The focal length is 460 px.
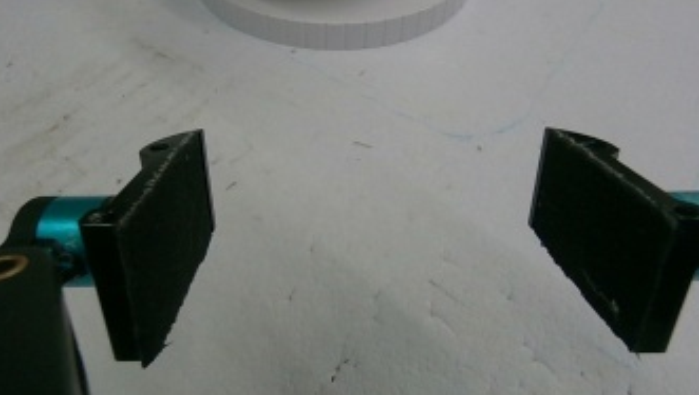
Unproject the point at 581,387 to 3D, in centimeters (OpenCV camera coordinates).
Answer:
(6.9, 5.6, 13.8)

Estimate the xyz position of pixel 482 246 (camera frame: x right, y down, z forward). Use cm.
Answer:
(4.7, 1.7, 16.6)

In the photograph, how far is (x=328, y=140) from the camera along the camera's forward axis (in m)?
0.19

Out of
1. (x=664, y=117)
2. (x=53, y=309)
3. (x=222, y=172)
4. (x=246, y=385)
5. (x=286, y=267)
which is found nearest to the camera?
(x=53, y=309)

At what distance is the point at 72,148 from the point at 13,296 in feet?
0.48

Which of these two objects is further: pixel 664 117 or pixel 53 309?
pixel 664 117

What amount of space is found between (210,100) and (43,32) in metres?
0.11

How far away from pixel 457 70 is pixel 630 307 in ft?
0.53

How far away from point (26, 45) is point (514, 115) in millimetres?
241

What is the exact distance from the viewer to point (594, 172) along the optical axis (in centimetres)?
9.4

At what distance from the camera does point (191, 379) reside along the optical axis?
0.436 feet

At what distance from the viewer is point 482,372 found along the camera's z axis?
13.9 centimetres

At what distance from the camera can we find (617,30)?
25.3cm

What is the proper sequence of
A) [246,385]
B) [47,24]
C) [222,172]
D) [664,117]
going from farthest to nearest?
[47,24]
[664,117]
[222,172]
[246,385]

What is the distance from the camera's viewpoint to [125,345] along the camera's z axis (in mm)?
77

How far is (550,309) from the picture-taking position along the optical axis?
0.15 metres

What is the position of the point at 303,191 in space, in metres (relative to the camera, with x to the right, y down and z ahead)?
(-0.018, -0.003, 0.176)

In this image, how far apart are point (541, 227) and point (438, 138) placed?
0.09 m

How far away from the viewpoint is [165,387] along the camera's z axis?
0.431 ft

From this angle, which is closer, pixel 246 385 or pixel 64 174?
pixel 246 385

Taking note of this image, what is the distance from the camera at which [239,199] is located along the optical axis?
6.76 inches

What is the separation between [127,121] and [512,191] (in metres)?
0.16
